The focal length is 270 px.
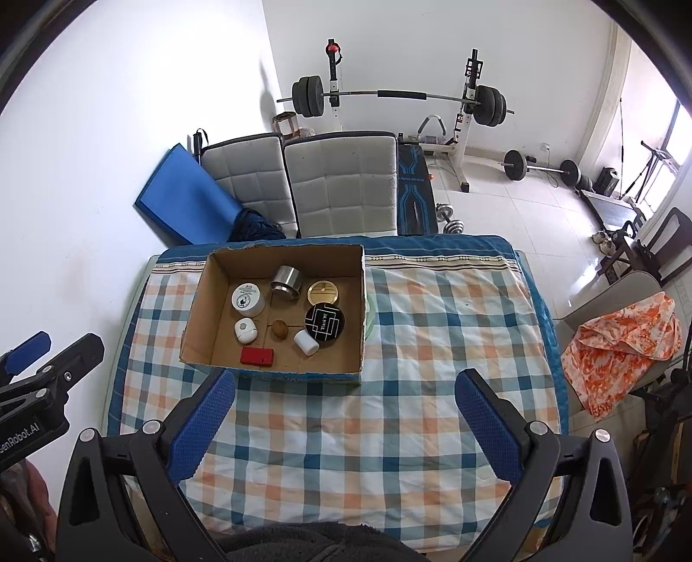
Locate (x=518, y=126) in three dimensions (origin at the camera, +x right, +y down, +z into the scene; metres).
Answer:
(1.597, -1.529, 1.669)

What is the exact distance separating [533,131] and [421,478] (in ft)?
9.160

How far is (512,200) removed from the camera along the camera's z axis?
1755 mm

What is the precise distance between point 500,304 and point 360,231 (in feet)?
2.220

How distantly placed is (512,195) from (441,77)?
112.4 centimetres

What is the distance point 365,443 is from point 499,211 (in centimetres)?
192.2

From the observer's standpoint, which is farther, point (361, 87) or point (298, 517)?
point (361, 87)

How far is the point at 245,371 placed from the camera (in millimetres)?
404

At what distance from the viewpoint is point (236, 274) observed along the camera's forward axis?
605 millimetres

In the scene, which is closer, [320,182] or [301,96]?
[320,182]

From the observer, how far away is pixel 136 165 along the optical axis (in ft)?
1.950

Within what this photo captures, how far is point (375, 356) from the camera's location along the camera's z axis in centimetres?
50.8

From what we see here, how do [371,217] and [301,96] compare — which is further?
[301,96]

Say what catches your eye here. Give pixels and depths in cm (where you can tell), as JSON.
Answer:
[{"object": "checked table", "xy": [433, 346], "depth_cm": 50.9}, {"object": "orange cloth", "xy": [623, 346]}, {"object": "open cardboard box", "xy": [199, 311], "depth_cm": 48.9}]

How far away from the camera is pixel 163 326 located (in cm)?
56.8

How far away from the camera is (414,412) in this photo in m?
0.445

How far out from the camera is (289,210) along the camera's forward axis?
1.082 metres

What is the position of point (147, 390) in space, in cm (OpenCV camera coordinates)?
(-47.4, 23.3, 48.5)
